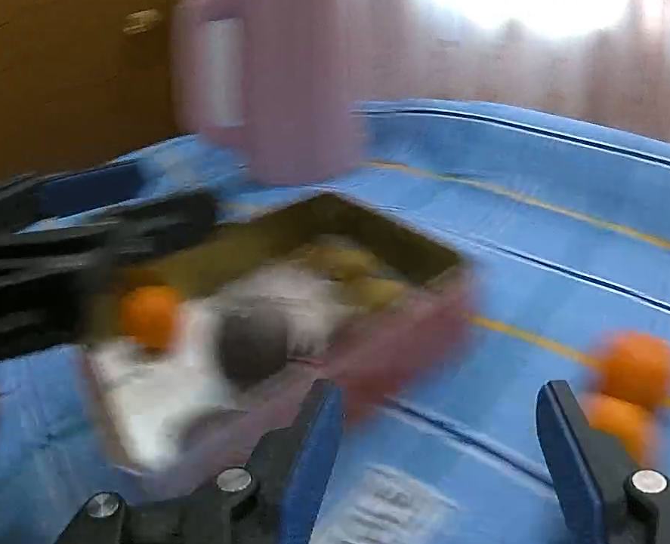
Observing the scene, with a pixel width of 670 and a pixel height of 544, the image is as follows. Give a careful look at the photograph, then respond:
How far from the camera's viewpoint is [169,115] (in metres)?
1.070

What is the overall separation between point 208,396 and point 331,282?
115 mm

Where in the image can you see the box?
(357, 219)

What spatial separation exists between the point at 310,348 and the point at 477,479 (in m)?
0.098

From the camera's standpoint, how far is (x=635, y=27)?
98.7 centimetres

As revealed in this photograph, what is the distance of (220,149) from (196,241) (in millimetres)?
411

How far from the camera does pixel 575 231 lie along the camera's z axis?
1.082ft

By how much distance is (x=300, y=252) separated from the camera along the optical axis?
1.126 feet

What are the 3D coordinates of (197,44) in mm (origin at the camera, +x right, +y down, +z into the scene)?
(-140, -210, 389)

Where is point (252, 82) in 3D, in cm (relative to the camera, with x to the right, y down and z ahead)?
(-8.8, -18.5, 43.0)

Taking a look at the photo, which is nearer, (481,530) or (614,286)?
(481,530)

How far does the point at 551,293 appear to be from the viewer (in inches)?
10.66

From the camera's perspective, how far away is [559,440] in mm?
85

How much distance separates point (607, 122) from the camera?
3.853 ft

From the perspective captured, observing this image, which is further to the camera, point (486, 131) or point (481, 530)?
point (486, 131)

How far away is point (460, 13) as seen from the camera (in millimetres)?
959

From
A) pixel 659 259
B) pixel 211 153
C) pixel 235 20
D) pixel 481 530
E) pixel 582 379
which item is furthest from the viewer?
pixel 211 153

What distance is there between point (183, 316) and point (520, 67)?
1.153 m
